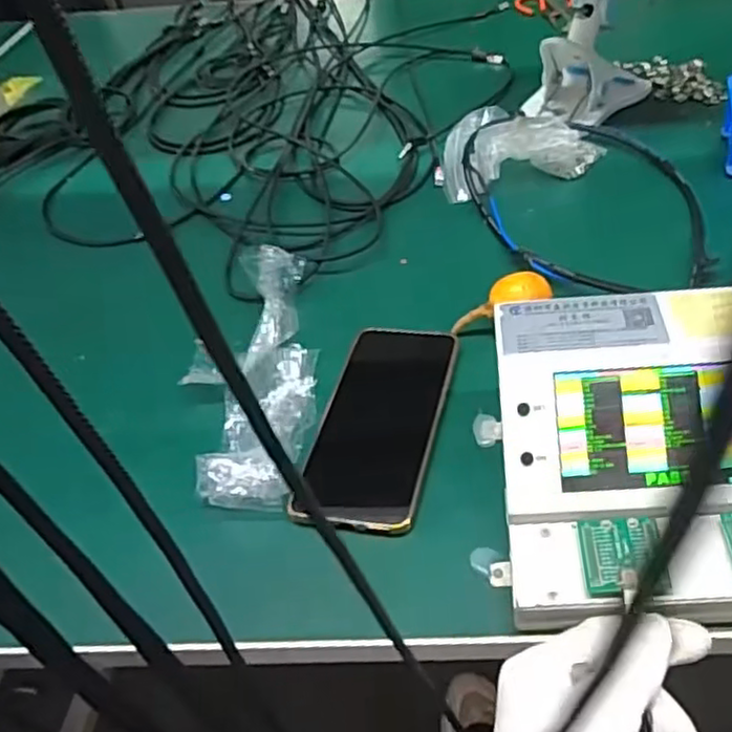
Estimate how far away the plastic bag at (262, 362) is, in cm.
47.3
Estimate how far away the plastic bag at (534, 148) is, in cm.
66.8
